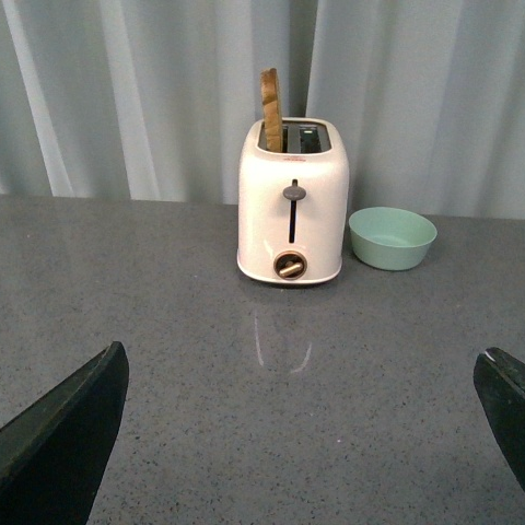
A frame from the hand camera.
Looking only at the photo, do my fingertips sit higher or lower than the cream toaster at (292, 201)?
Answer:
lower
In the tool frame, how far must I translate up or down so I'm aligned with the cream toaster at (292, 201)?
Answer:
down: 10.5cm
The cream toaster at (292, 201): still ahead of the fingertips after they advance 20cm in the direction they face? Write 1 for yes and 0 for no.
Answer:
1
